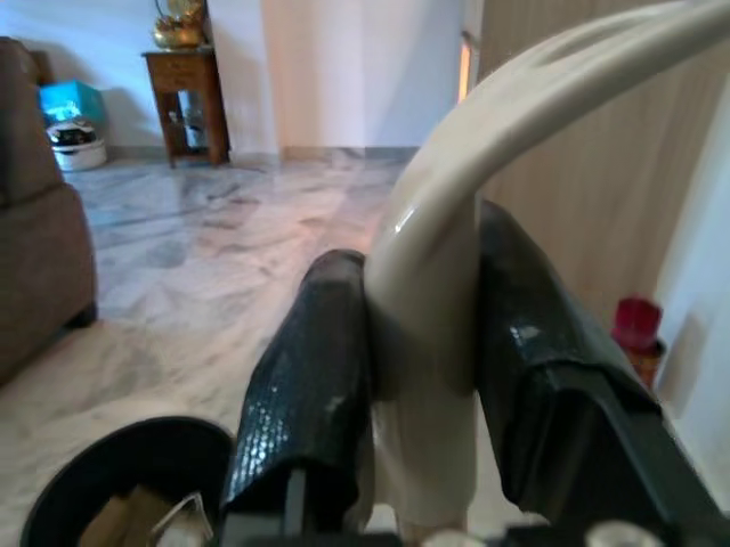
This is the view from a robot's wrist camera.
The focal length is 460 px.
Q1. Depth reading at pixel [471, 255]? Answer in inches.
A1. 2.7 inches

Q2. How far does pixel [658, 194] lie from the point of view of this shot? Answer in inches.
A2. 35.2 inches

Q3. Which sits further from the lens, pixel [406, 405] or pixel [119, 438]?
A3. Pixel [119, 438]

Q4. Which one is farther, camera-wise: pixel [436, 472] or pixel [430, 333]?
A4. Pixel [436, 472]

Q5. Depth of pixel [429, 301] from the viewer? Answer in inches.
A5. 2.7 inches

Q6. In the actual world, pixel [436, 472] is how far from pixel [471, 255]? Answer in inches.
A6. 1.9 inches

Q7. What's the length of the vector from pixel [406, 405] to pixel [658, 194]? Answer in inches.
A7. 39.5 inches

